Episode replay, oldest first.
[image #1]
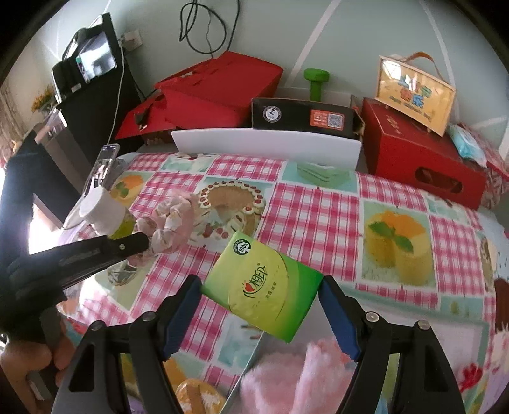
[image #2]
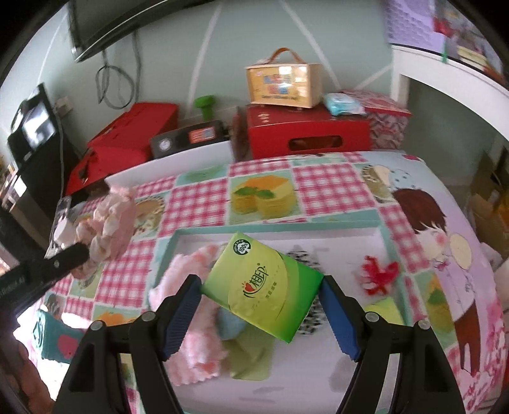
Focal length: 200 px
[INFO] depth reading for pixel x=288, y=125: 16.8 in
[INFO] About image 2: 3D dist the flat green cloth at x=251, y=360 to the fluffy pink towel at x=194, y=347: 2.5 in
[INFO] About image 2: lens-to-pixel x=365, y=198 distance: 11.4 in
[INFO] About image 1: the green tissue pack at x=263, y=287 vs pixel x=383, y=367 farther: the green tissue pack at x=263, y=287
